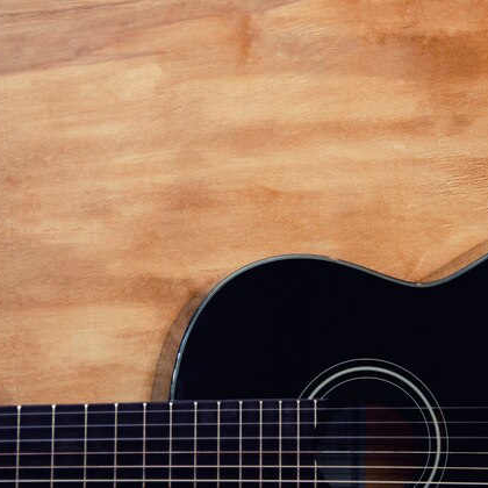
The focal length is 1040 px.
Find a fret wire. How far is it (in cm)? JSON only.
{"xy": [241, 440], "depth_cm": 77.1}
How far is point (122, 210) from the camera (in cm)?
86.0
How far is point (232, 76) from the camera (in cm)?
85.5
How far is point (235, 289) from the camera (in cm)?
79.4
